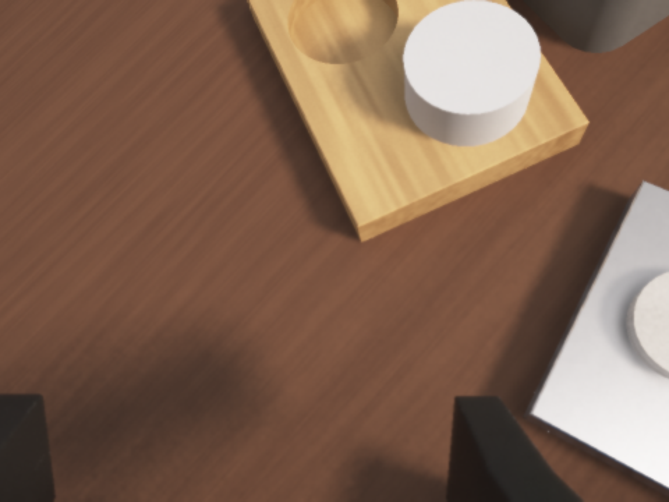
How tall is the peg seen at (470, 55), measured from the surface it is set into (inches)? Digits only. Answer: 0.8
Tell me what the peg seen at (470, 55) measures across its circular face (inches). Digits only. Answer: 1.5
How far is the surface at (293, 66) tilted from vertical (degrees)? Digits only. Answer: 90
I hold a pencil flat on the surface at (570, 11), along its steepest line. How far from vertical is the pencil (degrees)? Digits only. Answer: 0
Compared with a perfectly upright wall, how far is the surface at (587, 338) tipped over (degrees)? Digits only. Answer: 90
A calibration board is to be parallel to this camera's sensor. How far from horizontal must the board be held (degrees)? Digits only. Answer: 20
